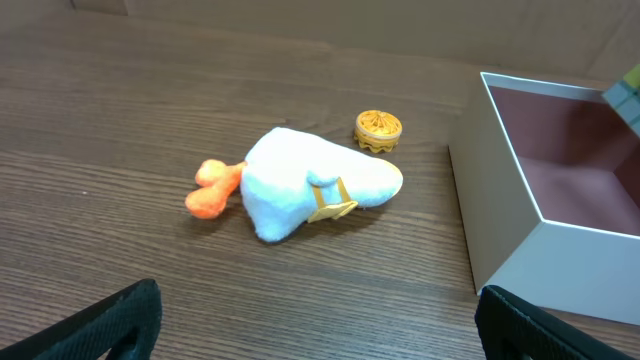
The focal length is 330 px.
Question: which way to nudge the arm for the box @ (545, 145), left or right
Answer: right

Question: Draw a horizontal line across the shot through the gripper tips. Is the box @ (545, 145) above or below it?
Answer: above

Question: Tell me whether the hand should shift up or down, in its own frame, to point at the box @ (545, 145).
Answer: down

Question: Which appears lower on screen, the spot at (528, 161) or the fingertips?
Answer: the fingertips

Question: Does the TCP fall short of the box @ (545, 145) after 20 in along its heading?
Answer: no

